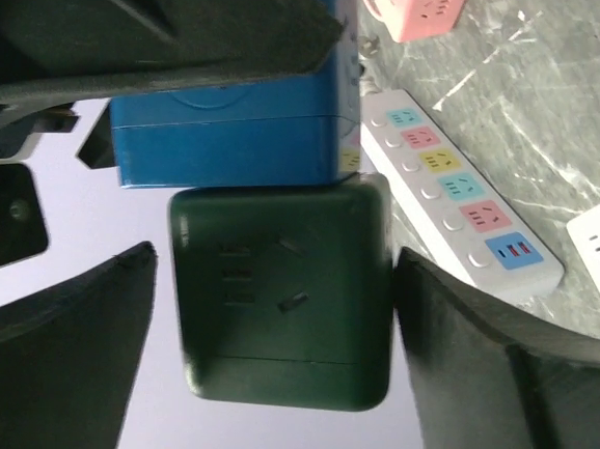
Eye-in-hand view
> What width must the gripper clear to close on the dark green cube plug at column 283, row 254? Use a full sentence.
The true width of the dark green cube plug at column 283, row 254 is 5.5 centimetres.
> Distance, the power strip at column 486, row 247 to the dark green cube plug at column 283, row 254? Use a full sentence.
From the power strip at column 486, row 247 to the dark green cube plug at column 283, row 254 it is 30.5 centimetres.
